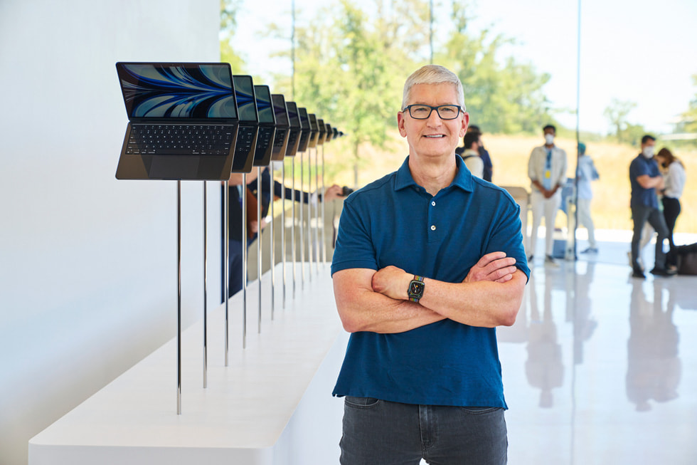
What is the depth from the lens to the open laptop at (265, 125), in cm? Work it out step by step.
Edges: (265, 85), (264, 166)
Real size across the line of sight ≈ 31.9 cm
Apparent size = √((265 − 264)² + (166 − 85)²) = 81 px
Focal length ≈ 630 px
Depth = focal length × real size ÷ apparent size = 630 × 31.9 ÷ 81 = 248.1 cm
